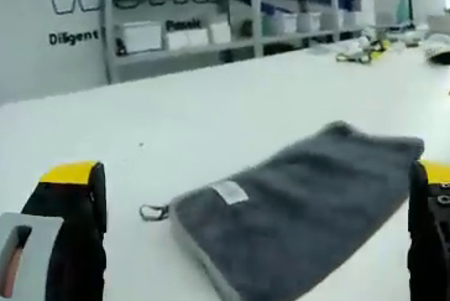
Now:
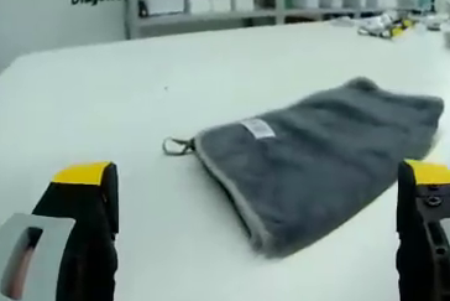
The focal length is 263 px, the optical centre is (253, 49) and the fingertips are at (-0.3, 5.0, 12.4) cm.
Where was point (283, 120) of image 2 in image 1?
[256, 181]
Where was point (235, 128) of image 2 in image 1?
[207, 194]
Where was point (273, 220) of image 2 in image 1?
[247, 290]
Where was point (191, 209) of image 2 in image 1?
[169, 277]
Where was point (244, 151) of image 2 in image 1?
[216, 220]
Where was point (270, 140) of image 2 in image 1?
[242, 205]
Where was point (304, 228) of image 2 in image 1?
[279, 294]
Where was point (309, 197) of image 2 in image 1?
[283, 264]
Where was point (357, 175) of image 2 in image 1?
[332, 236]
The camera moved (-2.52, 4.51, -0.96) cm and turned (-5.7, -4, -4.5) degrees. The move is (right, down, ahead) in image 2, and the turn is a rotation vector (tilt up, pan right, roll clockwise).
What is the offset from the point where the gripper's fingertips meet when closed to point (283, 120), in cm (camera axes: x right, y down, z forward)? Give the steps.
In image 1: (256, 181)
Lens distortion: too large to triangulate
Depth by eye: about 33.2 cm
Right of the camera: about 3.9 cm
Down from the camera: about 9.3 cm
Offset = (right, down, depth) - fingertips = (3.9, 9.3, 33.2) - (-0.3, 5.0, 12.4) = (4.2, 4.3, 20.8) cm
Between the fingers? no
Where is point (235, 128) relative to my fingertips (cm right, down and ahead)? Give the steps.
In image 1: (207, 194)
Lens distortion: too large to triangulate
Depth by eye: about 30.4 cm
Right of the camera: about -2.2 cm
Down from the camera: about 9.4 cm
Offset = (right, down, depth) - fingertips = (-2.2, 9.4, 30.4) - (-0.3, 5.0, 12.4) = (-1.9, 4.4, 18.0) cm
Between the fingers? no
